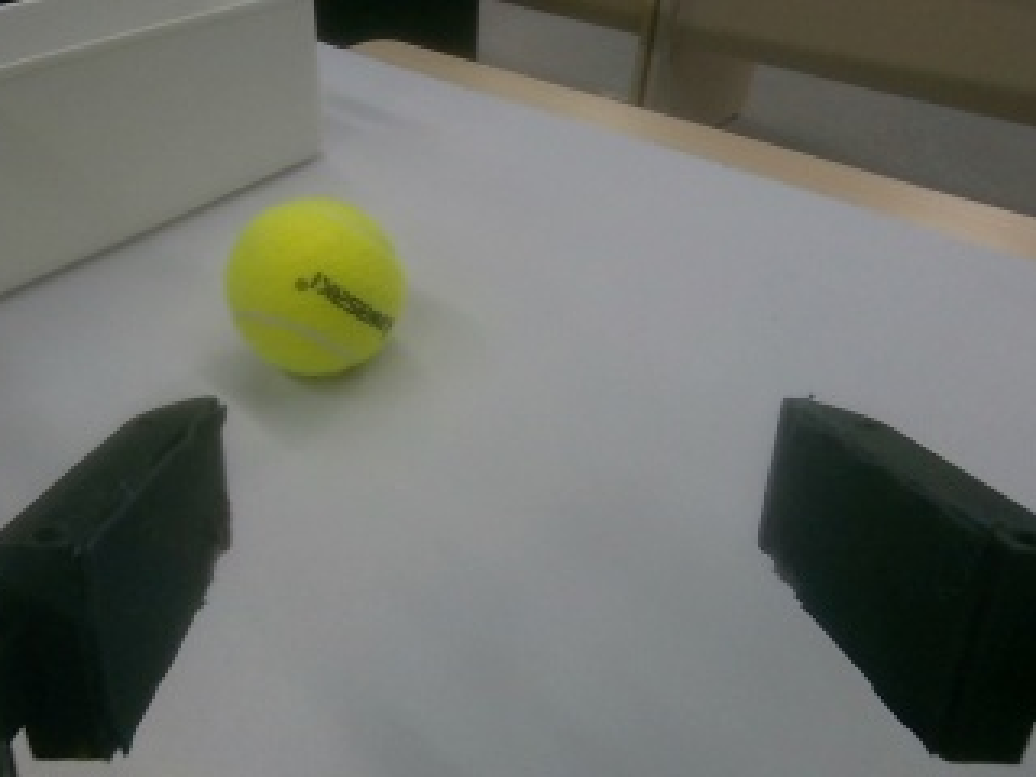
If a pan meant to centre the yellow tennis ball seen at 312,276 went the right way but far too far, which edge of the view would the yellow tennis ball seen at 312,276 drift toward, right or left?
Right.
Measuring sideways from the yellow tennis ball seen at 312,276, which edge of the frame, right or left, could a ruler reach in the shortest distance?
Left.
